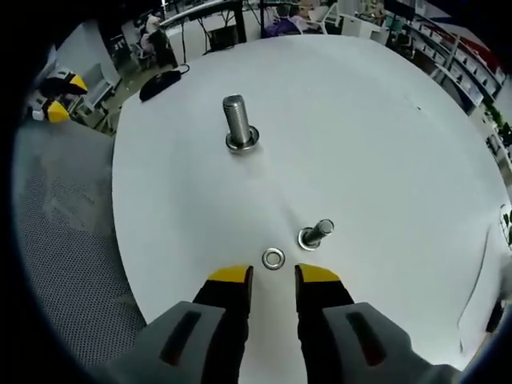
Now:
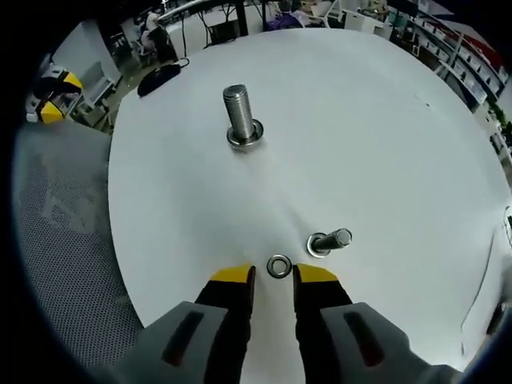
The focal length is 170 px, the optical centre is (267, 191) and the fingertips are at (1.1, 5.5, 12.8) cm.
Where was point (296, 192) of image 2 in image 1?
[289, 191]
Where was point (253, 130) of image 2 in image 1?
[249, 136]
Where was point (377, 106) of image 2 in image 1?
[368, 111]
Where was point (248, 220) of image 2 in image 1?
[245, 217]
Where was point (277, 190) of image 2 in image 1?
[271, 189]
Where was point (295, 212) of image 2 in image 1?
[290, 209]
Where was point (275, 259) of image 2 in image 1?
[270, 252]
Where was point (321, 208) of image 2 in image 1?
[311, 205]
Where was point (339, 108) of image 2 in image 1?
[331, 113]
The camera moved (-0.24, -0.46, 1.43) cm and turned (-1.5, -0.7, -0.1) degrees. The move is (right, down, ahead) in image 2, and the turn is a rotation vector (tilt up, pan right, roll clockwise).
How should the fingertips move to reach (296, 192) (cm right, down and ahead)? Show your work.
Match in image 1: (289, 191)
Lens distortion: small
Corrected for the turn = (289, 191) rotated by (1.5, 0.7, 0.1) degrees = (291, 187)
Shift in x = 291 − 296 = -5 px, too small to triangulate
Depth by eye ≈ 14.5 cm
Right of the camera = (x − centre x) × depth / focal length = (296 − 267) × 14.5 / 170 = 2.5 cm
Down from the camera = (y − centre y) × depth / focal length = (192 − 191) × 14.5 / 170 = 0.1 cm
Offset = (right, down, depth) − fingertips = (2.5, 0.1, 14.5) − (1.1, 5.5, 12.8) = (1.4, -5.4, 1.7) cm
Would closing now pinch that exact spot? no
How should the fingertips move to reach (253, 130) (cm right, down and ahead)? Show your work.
Match in image 1: (249, 136)
Lens distortion: small
Corrected for the turn = (249, 136) rotated by (1.5, 0.7, 0.1) degrees = (251, 131)
Shift in x = 251 − 253 = -2 px, too small to triangulate
Depth by eye ≈ 15.1 cm
Right of the camera ≈ -1.3 cm
Down from the camera ≈ -5.7 cm
Offset = (right, down, depth) − fingertips = (-1.3, -5.7, 15.1) − (1.1, 5.5, 12.8) = (-2.4, -11.2, 2.3) cm
Would closing now pinch that exact spot? no
